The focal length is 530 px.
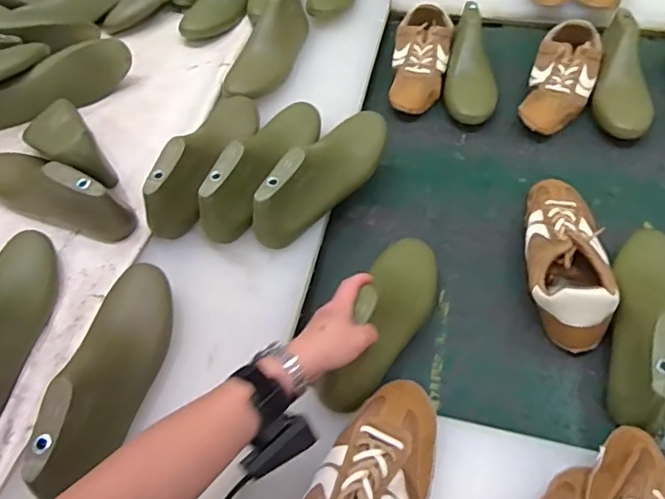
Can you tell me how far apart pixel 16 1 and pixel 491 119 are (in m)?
0.900

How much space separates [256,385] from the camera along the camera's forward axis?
1.453ft

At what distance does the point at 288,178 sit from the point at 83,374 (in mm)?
329

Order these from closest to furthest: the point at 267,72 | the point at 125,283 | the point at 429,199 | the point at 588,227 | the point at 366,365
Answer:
the point at 366,365, the point at 125,283, the point at 588,227, the point at 429,199, the point at 267,72

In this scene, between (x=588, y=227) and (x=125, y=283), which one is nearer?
(x=125, y=283)

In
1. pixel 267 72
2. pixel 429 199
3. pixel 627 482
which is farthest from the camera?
pixel 267 72

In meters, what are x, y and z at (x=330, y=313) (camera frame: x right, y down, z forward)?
(-0.003, 0.063, 0.527)

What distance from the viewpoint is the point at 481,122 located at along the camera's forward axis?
90.1cm

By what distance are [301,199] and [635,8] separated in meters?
0.816

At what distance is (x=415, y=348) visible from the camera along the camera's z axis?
66.8 centimetres

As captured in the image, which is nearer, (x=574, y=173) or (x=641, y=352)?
(x=641, y=352)

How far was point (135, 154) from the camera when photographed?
2.680 feet

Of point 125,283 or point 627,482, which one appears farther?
point 125,283

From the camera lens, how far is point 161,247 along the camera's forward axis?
722 mm

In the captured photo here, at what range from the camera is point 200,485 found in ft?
1.318

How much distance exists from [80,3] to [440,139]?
2.428 ft

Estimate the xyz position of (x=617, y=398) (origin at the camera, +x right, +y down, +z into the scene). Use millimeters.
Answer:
(311, 164, 601)

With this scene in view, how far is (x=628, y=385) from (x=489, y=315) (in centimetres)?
17.6

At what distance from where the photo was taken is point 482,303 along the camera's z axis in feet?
2.360

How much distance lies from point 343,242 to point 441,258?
14.0cm

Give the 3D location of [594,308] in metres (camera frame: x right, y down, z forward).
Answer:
(0.296, 0.067, 0.620)

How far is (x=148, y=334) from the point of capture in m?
0.579

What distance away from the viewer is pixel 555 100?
2.891ft
